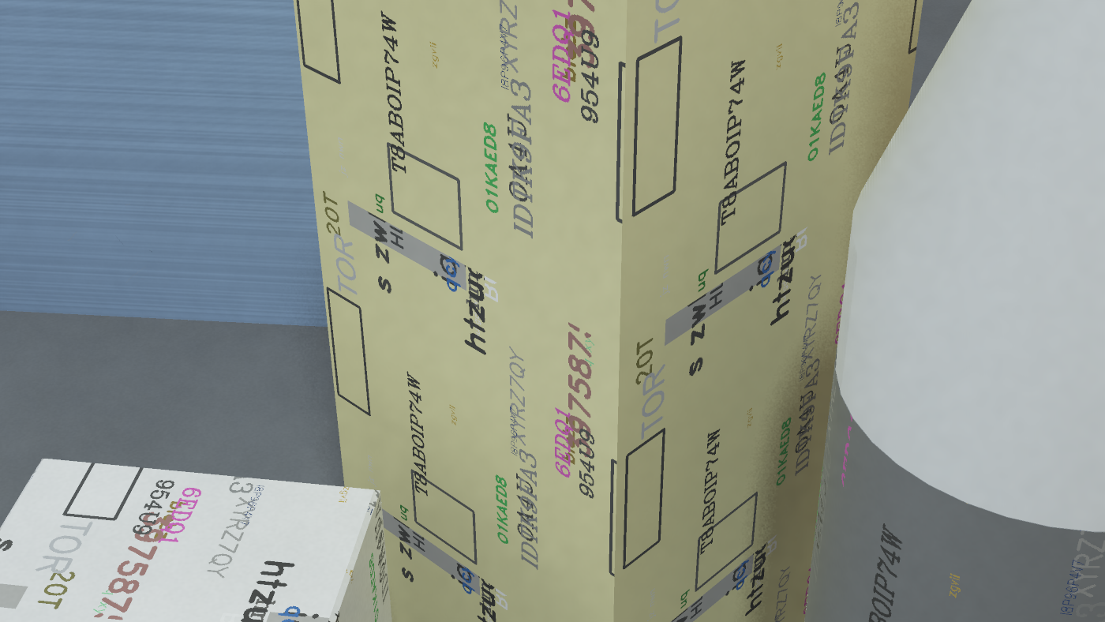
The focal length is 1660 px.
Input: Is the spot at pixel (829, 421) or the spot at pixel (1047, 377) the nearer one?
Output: The spot at pixel (1047, 377)
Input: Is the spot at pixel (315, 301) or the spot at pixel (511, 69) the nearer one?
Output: The spot at pixel (511, 69)
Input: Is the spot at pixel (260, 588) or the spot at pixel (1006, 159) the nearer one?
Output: The spot at pixel (1006, 159)
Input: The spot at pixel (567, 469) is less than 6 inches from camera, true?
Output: No
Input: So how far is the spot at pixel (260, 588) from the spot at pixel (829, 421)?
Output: Approx. 3.6 inches
